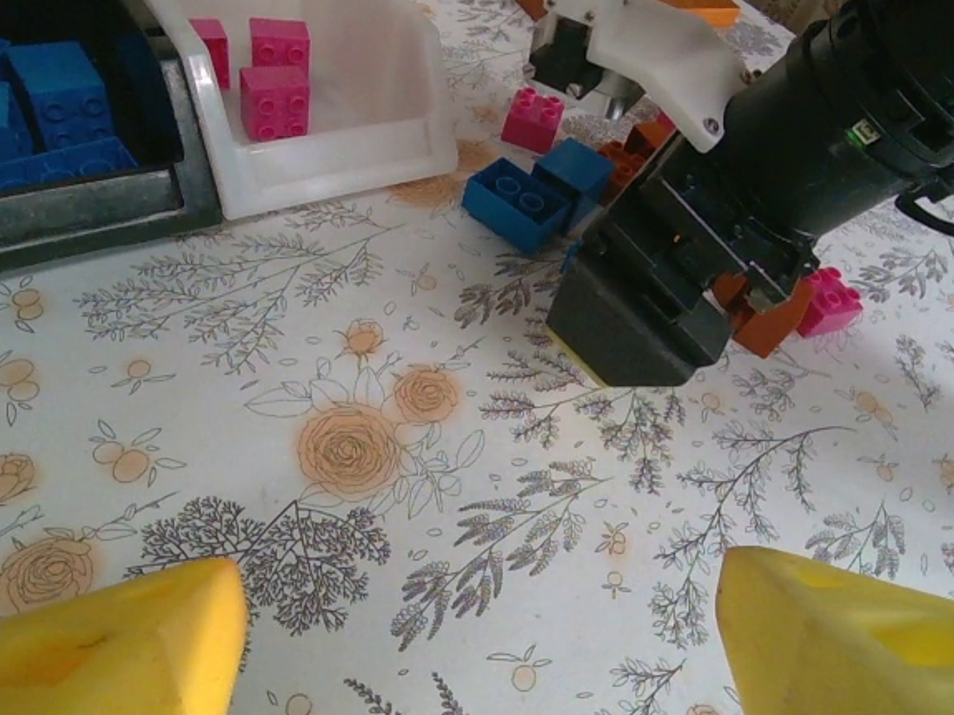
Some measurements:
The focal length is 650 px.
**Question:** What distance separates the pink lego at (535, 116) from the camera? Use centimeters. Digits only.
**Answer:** 39.3

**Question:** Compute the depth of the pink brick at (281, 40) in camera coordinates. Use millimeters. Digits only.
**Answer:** 357

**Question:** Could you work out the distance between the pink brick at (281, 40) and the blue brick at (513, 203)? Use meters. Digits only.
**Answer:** 0.160

